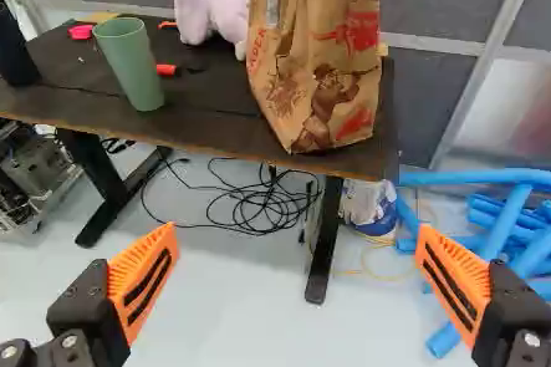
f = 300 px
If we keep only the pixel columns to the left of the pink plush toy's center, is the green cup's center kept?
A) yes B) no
A

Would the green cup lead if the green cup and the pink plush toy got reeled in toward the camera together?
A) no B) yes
B

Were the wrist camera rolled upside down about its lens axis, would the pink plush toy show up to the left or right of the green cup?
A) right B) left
B

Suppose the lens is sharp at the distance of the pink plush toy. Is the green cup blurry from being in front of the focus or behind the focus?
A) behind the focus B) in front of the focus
B

